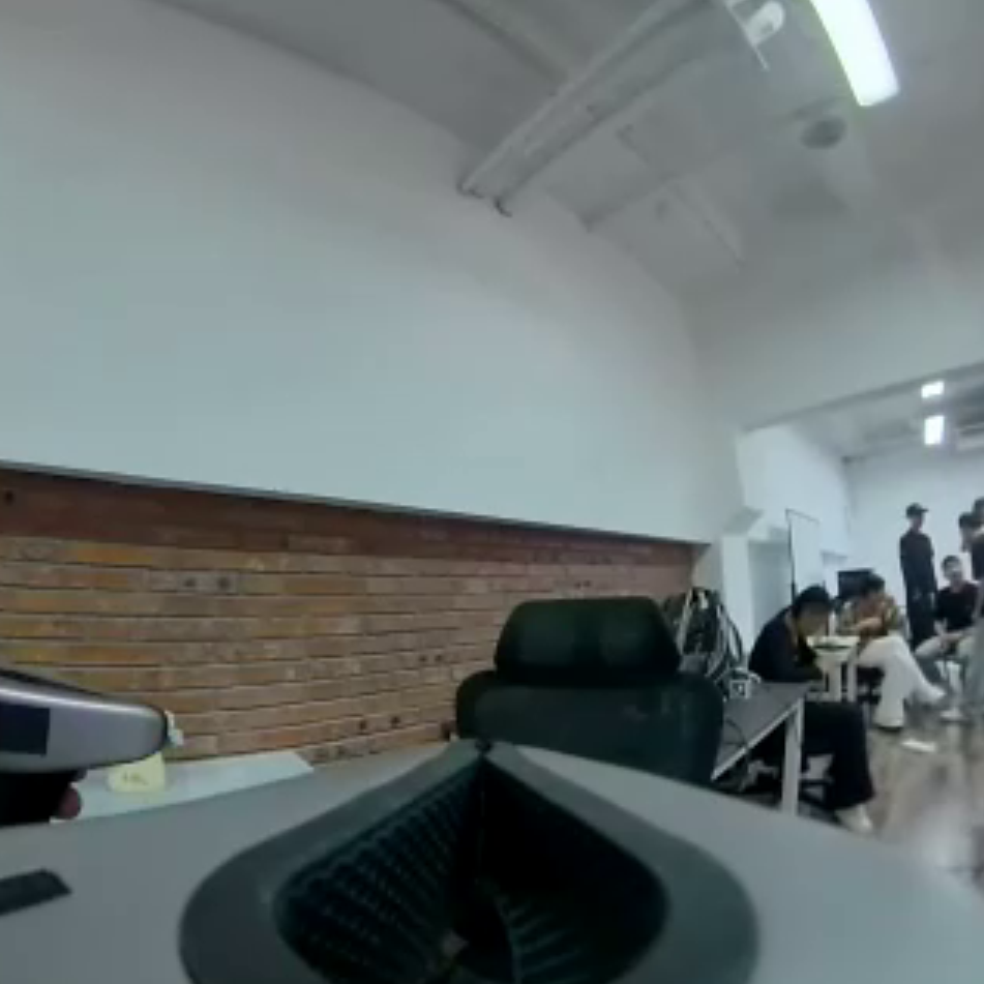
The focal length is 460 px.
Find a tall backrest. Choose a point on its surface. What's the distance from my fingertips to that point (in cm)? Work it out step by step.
Where the fingertips would meet: pixel (449, 742), depth ~ 10.7 cm
Tall backrest: pixel (588, 678), depth ~ 86.0 cm
Ahead = object depth - fingertip depth = 86.0 - 10.7 = 75.3 cm
Right of the fingertips ~ 21.8 cm
Down from the fingertips ~ 24.7 cm
Distance = sqrt(ahead**2 + right**2 + down**2) = sqrt(75.3**2 + 21.8**2 + 24.7**2) = 82.2 cm
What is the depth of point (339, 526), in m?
1.291
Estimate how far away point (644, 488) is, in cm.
208.4
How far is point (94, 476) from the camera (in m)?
0.845
